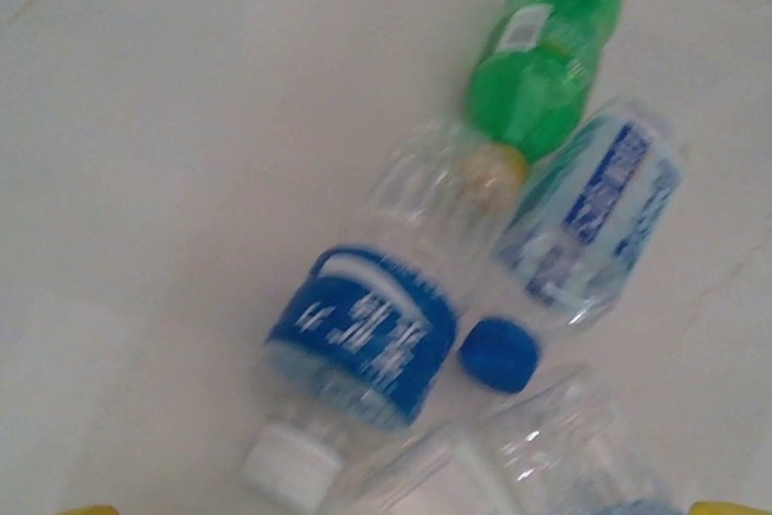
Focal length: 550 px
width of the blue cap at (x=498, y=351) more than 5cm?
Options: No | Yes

No

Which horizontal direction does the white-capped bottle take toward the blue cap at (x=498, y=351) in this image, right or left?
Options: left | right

right

